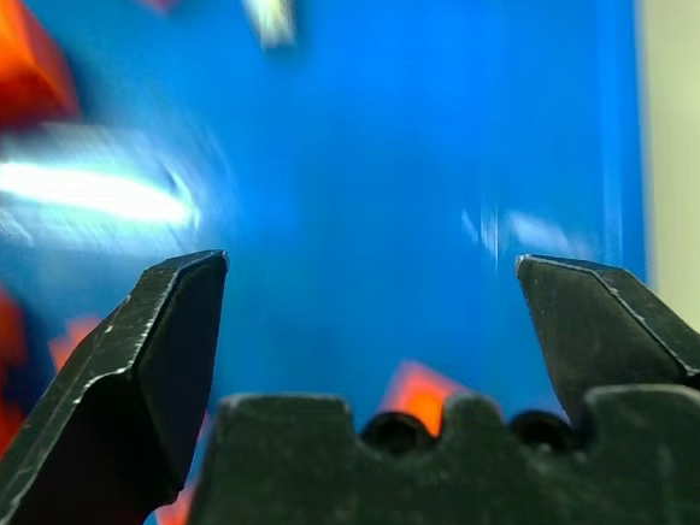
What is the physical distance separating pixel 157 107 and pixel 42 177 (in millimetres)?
41

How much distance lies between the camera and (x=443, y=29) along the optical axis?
0.563 ft

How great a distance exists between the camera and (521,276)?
0.102 m

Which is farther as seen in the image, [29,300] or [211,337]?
[29,300]

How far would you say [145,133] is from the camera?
15.1cm

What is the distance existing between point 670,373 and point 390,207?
0.103m

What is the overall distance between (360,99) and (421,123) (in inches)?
0.87

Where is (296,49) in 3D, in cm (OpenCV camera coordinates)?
(-1.8, -7.3, 16.2)

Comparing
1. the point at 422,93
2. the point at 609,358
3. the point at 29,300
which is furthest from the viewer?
the point at 422,93

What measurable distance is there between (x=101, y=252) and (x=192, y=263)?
7.6cm

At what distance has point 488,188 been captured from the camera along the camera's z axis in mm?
160

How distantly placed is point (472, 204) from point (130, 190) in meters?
0.110

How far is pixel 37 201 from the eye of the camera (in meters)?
0.141

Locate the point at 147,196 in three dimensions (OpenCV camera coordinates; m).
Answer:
(-0.063, -0.021, 0.147)

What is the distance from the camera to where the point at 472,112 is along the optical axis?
166 mm

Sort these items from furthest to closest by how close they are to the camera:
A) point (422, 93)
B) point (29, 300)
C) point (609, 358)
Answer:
point (422, 93), point (29, 300), point (609, 358)

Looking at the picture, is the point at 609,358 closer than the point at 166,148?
Yes

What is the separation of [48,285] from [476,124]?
0.146 meters

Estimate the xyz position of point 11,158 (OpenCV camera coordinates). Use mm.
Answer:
(-104, -32, 142)

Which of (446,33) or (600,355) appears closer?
(600,355)

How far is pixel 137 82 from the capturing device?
153mm

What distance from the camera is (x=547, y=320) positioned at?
0.090 metres

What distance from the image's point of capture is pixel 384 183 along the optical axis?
157mm
